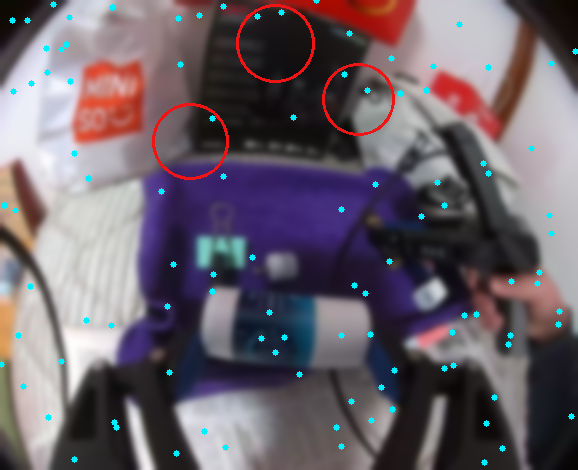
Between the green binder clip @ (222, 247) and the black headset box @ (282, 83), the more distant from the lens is the black headset box.
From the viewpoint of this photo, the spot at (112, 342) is 124 millimetres away.
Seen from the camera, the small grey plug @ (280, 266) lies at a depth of 179 millimetres.
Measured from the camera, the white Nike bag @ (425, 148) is 264 millimetres away.
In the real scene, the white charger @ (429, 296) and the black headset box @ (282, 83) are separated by 313 millimetres, point to point.
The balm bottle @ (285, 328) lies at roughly 89 millimetres from the camera.
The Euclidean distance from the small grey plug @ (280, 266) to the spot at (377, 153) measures 263 millimetres.
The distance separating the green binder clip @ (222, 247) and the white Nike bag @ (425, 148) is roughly 317 millimetres.
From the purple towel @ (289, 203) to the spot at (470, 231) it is 194 millimetres.
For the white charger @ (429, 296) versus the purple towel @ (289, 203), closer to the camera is the white charger.
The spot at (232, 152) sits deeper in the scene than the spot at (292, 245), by 85 millimetres.
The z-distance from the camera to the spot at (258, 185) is 243 millimetres.
